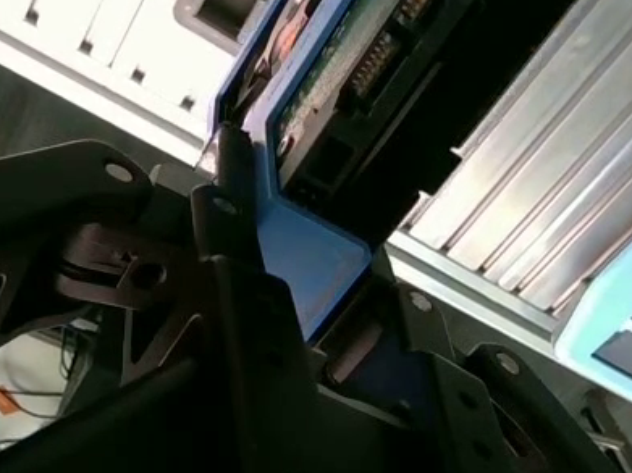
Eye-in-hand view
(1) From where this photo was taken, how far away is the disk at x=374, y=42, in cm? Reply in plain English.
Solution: In camera coordinates, the disk at x=374, y=42 has a depth of 12.3 centimeters.
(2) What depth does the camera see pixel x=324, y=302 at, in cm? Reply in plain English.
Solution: The z-distance from the camera to pixel x=324, y=302 is 14.0 centimeters.
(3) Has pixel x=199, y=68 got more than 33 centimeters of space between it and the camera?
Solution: yes
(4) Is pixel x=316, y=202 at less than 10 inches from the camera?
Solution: yes
